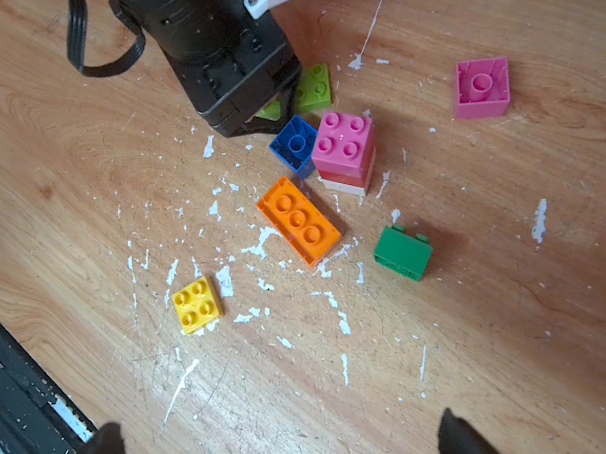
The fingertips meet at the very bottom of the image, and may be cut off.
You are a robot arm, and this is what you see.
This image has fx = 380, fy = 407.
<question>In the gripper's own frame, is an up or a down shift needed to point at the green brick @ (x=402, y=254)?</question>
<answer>down</answer>
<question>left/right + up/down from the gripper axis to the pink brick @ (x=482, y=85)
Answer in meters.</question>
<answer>0.138 m to the right / 0.049 m up</answer>
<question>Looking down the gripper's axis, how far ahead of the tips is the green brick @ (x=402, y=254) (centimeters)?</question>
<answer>about 14.5 cm</answer>
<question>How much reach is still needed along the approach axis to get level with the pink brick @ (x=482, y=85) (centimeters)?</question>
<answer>about 21.9 cm</answer>
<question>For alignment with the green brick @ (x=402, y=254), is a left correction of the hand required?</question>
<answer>no</answer>
